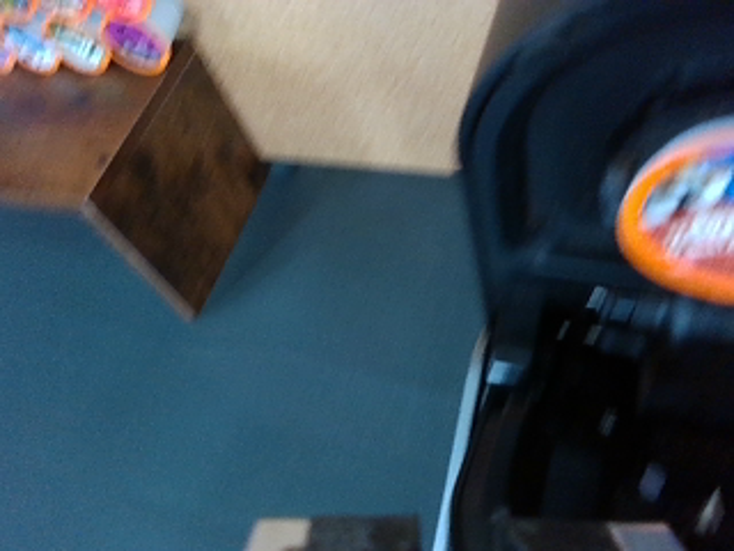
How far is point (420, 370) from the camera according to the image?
19.52 inches

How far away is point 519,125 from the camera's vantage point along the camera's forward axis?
0.143 m

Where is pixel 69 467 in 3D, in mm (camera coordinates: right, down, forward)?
(-224, 140, 513)

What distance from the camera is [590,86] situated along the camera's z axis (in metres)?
0.133

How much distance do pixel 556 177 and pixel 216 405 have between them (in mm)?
402

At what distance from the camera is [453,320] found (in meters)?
0.515

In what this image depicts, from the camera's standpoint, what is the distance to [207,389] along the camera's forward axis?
0.522 m

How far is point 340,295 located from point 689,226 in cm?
41.4

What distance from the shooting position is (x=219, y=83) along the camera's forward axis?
0.577m

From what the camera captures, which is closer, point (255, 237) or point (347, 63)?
point (347, 63)

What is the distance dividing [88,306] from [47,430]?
110 mm

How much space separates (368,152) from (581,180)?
0.453 metres

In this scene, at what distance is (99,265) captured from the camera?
2.030 ft

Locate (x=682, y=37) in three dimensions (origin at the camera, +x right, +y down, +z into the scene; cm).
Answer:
(5.0, -3.9, 11.7)

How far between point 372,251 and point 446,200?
0.245 feet

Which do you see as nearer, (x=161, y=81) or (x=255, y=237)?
(x=161, y=81)

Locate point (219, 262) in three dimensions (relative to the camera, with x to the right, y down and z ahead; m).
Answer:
(-0.137, -0.010, 0.601)

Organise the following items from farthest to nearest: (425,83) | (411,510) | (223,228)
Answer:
(223,228)
(425,83)
(411,510)

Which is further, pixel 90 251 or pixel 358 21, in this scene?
pixel 90 251

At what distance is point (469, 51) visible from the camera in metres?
0.472

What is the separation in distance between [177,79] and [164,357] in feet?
0.700

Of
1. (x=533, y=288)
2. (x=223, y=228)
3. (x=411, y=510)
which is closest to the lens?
(x=533, y=288)

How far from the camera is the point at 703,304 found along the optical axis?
173 millimetres
